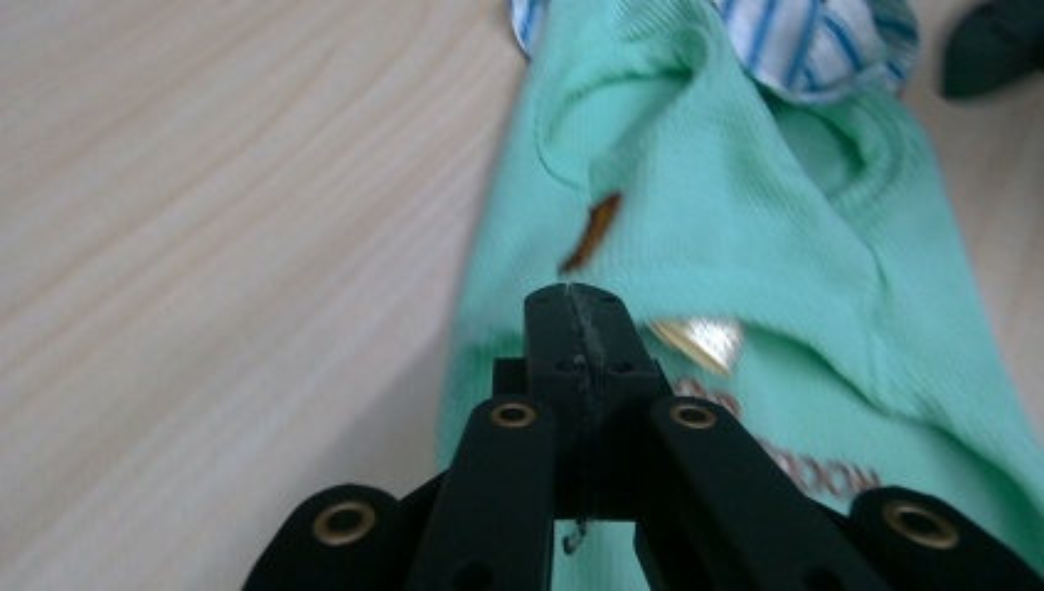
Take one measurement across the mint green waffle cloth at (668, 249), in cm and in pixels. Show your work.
Actual size ≈ 16.1 cm
Endpoints: (487, 216), (981, 306)
Size in pixels = √((981 - 487)² + (306 - 216)²) = 502 px
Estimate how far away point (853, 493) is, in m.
0.146
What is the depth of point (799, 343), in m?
0.161
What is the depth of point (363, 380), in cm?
14.7
